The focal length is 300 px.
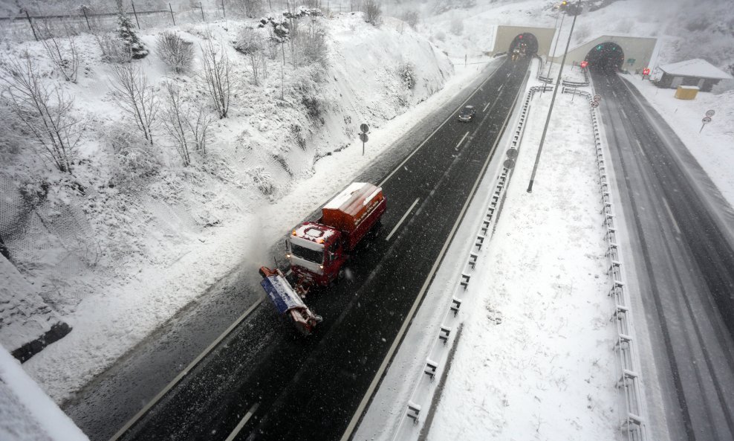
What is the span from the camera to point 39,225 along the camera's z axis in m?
10.5

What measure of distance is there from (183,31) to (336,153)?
45.3 ft

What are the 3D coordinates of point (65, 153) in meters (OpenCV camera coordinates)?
(-11.73, -2.60, 11.81)

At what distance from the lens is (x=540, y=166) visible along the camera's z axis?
2095 cm

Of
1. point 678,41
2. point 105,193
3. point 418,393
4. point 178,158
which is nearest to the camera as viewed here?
point 418,393

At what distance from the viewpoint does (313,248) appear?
35.7 feet

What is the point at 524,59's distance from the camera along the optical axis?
61.4 m

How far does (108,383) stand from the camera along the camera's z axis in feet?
27.8

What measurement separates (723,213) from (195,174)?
28.3 metres

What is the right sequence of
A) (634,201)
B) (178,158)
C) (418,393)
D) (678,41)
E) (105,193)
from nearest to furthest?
(418,393), (105,193), (178,158), (634,201), (678,41)

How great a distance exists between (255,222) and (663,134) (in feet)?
119

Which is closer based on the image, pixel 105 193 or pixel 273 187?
pixel 105 193

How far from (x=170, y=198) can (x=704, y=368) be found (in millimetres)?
20641

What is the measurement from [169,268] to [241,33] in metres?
20.4

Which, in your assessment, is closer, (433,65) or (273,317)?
(273,317)

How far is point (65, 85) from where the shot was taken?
45.9 feet

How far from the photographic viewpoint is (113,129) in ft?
43.7

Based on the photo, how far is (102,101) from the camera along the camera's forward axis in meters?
14.5

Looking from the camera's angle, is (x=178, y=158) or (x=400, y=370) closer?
(x=400, y=370)

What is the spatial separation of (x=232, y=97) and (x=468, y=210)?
1586 centimetres

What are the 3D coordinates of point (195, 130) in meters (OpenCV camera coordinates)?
(-9.10, -4.75, 16.05)

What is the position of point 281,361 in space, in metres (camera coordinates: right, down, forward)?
(-2.57, 4.21, 9.09)

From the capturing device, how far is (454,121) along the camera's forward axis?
2845 centimetres
